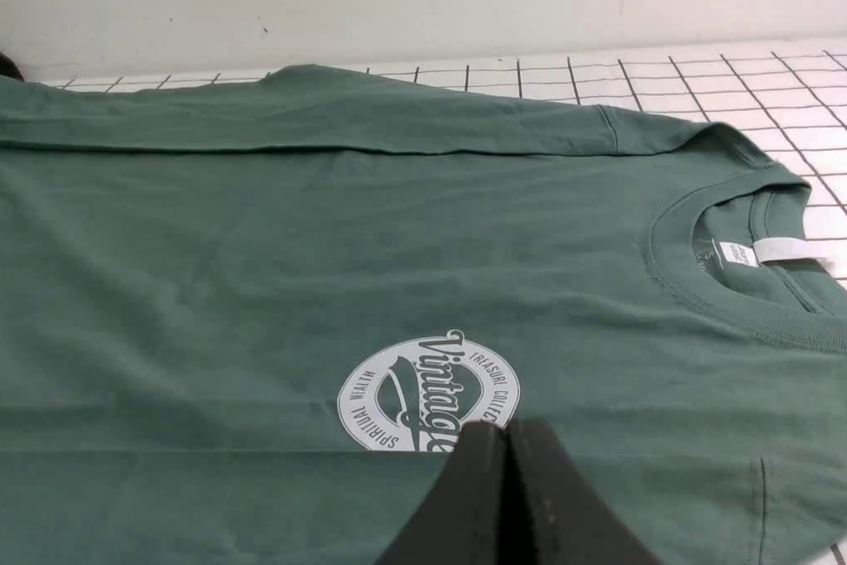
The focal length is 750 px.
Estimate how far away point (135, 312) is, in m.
0.387
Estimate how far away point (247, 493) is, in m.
0.288
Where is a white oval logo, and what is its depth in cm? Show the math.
Position in the image: (430, 393)
Opposite edges: (349, 432), (503, 359)
Span in the image = √((503 - 349)² + (432 - 359)²) = 170 px
Actual span ≈ 7.8 cm
Distance from the camera = focal length · actual span / span in the image = 750 · 7.8 / 170 = 34.4 cm
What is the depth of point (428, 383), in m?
0.336
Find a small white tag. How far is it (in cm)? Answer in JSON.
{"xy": [737, 255], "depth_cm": 40.8}
